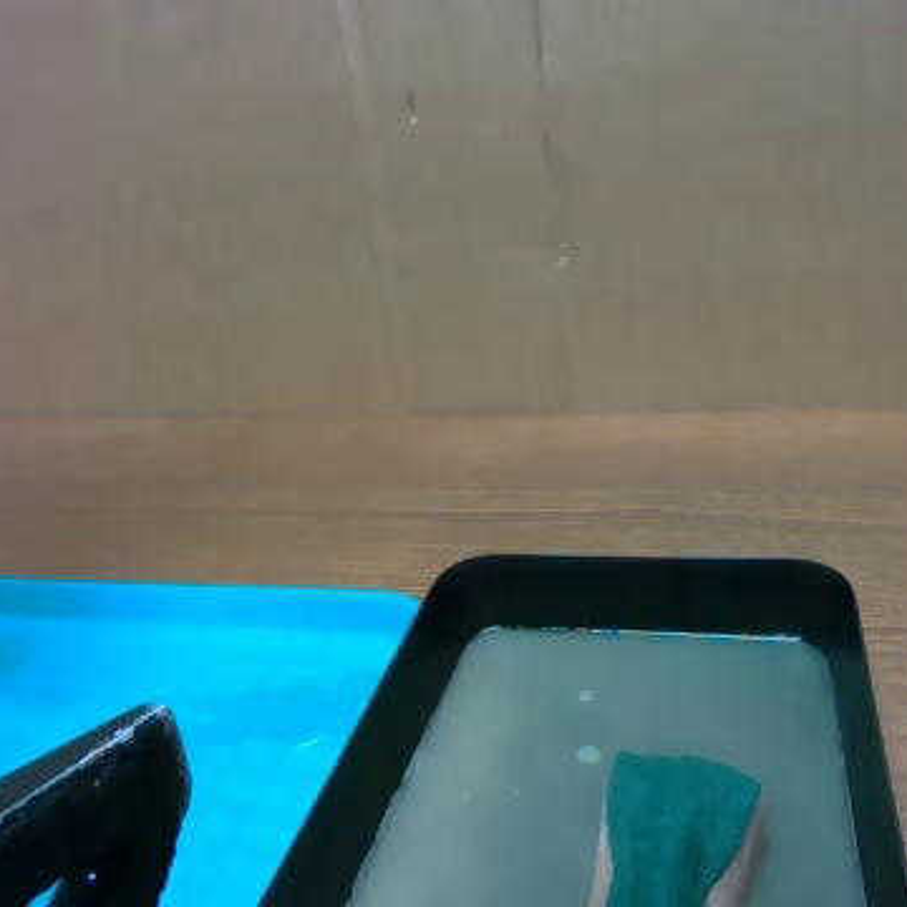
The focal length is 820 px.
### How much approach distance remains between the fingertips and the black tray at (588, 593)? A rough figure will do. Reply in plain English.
Looks like 26 cm.

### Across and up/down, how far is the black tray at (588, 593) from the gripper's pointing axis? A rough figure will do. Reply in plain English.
Move the gripper 1 cm to the right and 15 cm down.

